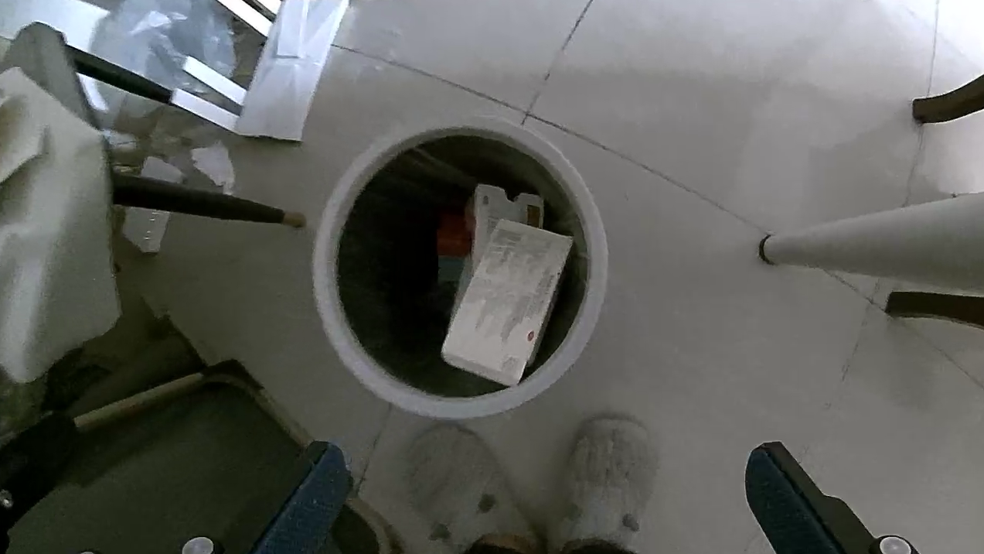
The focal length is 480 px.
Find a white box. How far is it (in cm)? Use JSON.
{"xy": [512, 288], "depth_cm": 44.9}
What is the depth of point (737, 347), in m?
0.706
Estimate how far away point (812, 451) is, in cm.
71.7
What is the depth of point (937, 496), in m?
0.741
